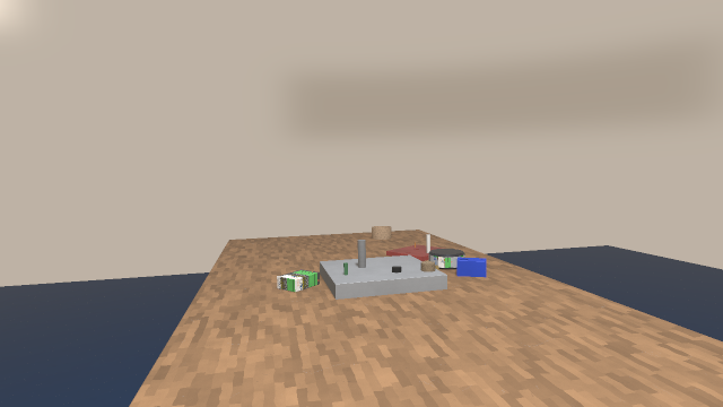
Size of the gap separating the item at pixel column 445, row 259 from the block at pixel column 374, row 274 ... 1.6 inches
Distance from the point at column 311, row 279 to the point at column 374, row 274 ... 5.0 inches
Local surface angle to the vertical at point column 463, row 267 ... 2 degrees
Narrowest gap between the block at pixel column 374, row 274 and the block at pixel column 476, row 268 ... 2.4 inches
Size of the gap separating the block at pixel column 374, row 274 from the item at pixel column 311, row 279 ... 0.5 inches
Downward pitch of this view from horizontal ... 4 degrees
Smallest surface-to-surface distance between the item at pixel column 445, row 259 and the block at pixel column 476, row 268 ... 0.9 inches
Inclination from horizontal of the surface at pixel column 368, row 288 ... 90 degrees
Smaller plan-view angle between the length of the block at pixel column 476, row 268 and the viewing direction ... 74 degrees
